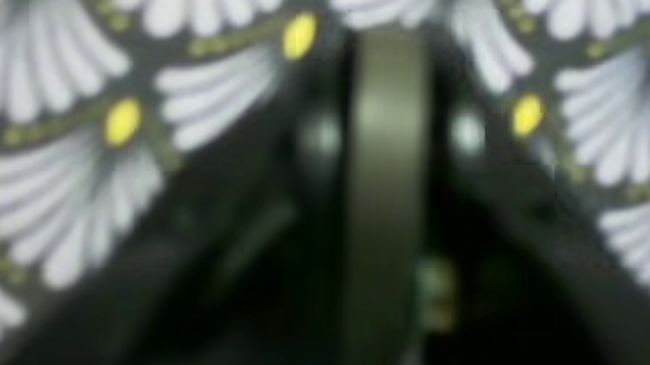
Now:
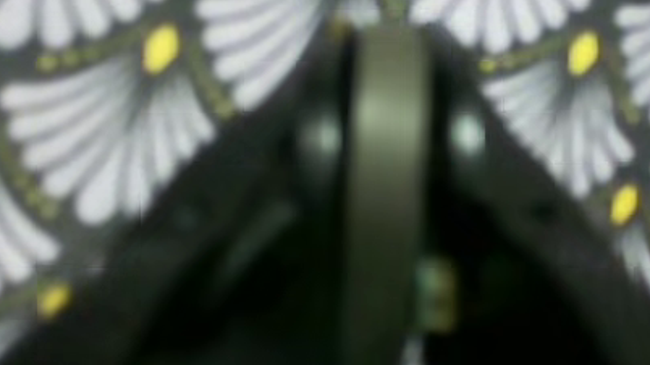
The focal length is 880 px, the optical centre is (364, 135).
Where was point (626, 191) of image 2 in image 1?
hidden
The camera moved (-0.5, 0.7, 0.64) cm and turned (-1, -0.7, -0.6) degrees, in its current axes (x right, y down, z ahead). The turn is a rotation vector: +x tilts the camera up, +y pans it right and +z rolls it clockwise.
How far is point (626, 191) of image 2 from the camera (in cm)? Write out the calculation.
Match in image 1: hidden, so can't triangulate
Estimated depth ≈ 13.3 cm
